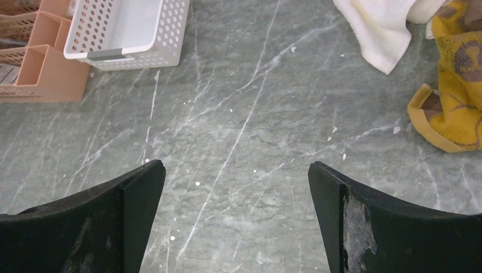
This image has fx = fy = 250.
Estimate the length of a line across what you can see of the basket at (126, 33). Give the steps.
Real span: about 22.0 cm
Opposite edges: (68, 35), (183, 35)
Apparent span = 183 - 68 = 115 px
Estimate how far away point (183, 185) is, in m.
0.407
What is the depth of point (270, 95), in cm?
39.4
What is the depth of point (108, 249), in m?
0.089
